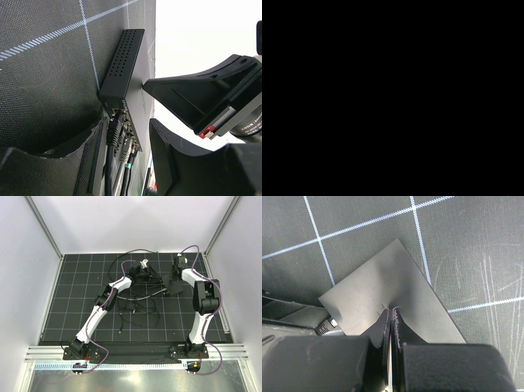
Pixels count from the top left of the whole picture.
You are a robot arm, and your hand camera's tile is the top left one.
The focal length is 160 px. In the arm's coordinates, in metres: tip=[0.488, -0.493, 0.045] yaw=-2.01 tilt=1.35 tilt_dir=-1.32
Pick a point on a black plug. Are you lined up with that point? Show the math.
Black plug: pixel (113, 127)
Where the gripper would land, going straight down: (117, 117)
Gap right in the image ≈ -0.006 m
Gap up in the image ≈ -0.007 m
Image right, in the arm's axes = (cos(yaw), sin(yaw)) = (cos(-2.01), sin(-2.01)) = (-0.425, -0.905)
Image up, in the arm's axes = (-sin(yaw), cos(yaw)) = (0.905, -0.425)
Move = gap right · image right + gap up · image up = -0.006 · (-0.425, -0.905) + (-0.007) · (0.905, -0.425) = (-0.004, 0.008) m
Target = tip + move = (0.488, -0.493) + (-0.004, 0.008) = (0.484, -0.485) m
Distance to move = √((-0.004)² + 0.008²) = 0.009 m
Lined up (within 0.02 m)? 0.009 < 0.02, so yes
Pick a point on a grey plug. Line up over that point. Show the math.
Grey plug: pixel (125, 148)
Where the gripper would land, going straight down: (117, 117)
Gap right in the image ≈ 0.042 m
Gap up in the image ≈ -0.055 m
Image right, in the arm's axes = (cos(yaw), sin(yaw)) = (cos(-2.01), sin(-2.01)) = (-0.425, -0.905)
Image up, in the arm's axes = (-sin(yaw), cos(yaw)) = (0.905, -0.425)
Move = gap right · image right + gap up · image up = 0.042 · (-0.425, -0.905) + (-0.055) · (0.905, -0.425) = (-0.068, -0.015) m
Target = tip + move = (0.488, -0.493) + (-0.068, -0.015) = (0.420, -0.508) m
Distance to move = √((-0.068)² + (-0.015)²) = 0.070 m
Lined up before the move (within 0.02 m)? 0.070 ≥ 0.02, so no
